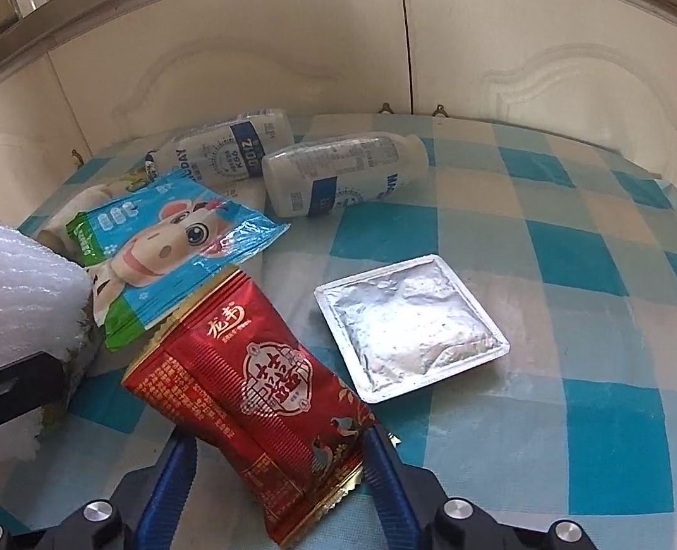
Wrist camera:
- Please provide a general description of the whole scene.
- A gripper reaches over a surface covered with a blue, white and beige checked cloth. On the cloth are a red packet, a blue and green packet with a cartoon cow, a square silver sachet and white bottles lying on their sides. Cream-coloured panels stand in the background.
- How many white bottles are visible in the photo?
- Two white bottles.
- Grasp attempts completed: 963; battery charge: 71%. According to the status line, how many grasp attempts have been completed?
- A total of 963 grasp attempts have been completed.
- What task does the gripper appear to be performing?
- Grasping a red snack packet.
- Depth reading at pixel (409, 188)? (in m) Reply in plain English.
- Seen from the camera, pixel (409, 188) lies at a depth of 0.249 meters.
